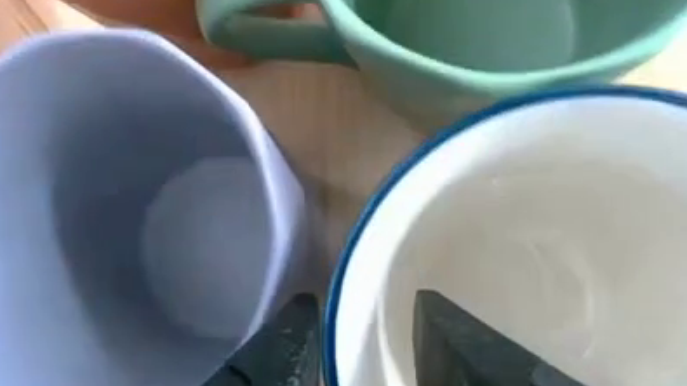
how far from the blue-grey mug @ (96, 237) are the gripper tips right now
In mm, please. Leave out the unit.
101

